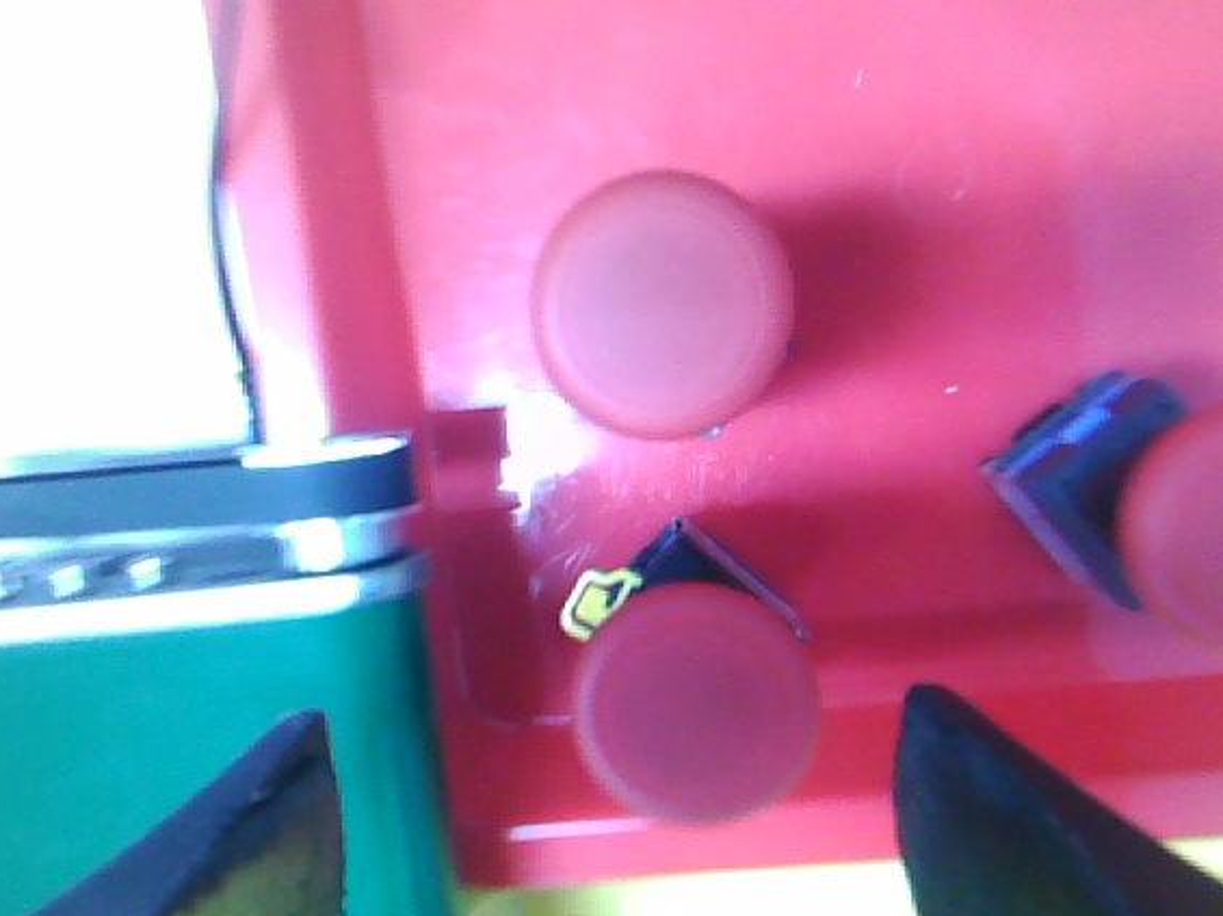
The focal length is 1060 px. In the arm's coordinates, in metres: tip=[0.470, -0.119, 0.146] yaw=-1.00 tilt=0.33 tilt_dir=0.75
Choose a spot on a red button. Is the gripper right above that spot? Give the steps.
Red button: at (695, 707)
Spot straight below the gripper: (647, 694)
Error right in the picture ≈ 0.007 m
Error up in the picture ≈ -0.002 m
Picture right, in the arm's axes = (cos(yaw), sin(yaw)) = (cos(-1.00), sin(-1.00)) = (0.540, -0.841)
Picture up, in the arm's axes = (-sin(yaw), cos(yaw)) = (0.841, 0.540)
Move = error right × picture right + error up × picture up = 0.007 × (0.540, -0.841) + (-0.002) × (0.841, 0.540) = (0.002, -0.007) m
Target = tip + move = (0.470, -0.119) + (0.002, -0.007) = (0.472, -0.126) m
Distance to move = √(0.002² + (-0.007)²) = 0.007 m
Lined up (within 0.02 m)? 0.007 < 0.02, so yes
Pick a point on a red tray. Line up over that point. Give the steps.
Red tray: at (1024, 198)
Spot straight below the gripper: (647, 694)
Error right in the picture ≈ 0.075 m
Error up in the picture ≈ 0.086 m
Picture right, in the arm's axes = (cos(yaw), sin(yaw)) = (cos(-1.00), sin(-1.00)) = (0.540, -0.841)
Picture up, in the arm's axes = (-sin(yaw), cos(yaw)) = (0.841, 0.540)
Move = error right × picture right + error up × picture up = 0.075 × (0.540, -0.841) + 0.086 × (0.841, 0.540) = (0.113, -0.017) m
Target = tip + move = (0.470, -0.119) + (0.113, -0.017) = (0.583, -0.136) m
Distance to move = √(0.113² + (-0.017)²) = 0.114 m
Already lined up (within 0.02 m)? 0.114 ≥ 0.02, so no
